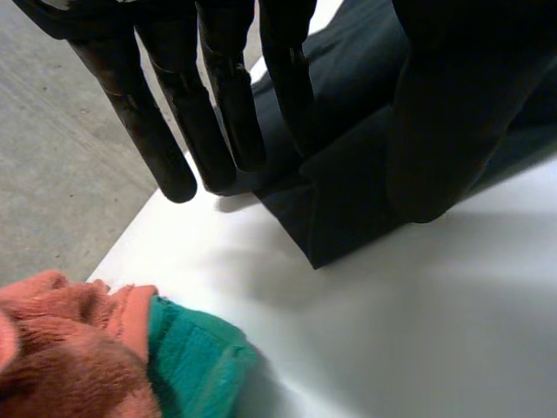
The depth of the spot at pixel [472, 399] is 3.2 inches.
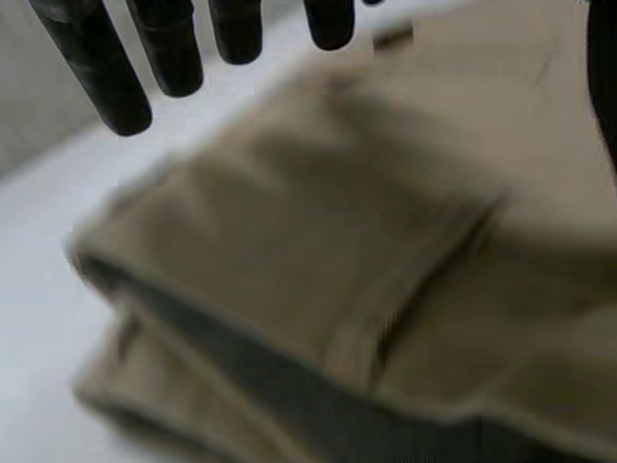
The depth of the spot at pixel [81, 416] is 8.2 inches.
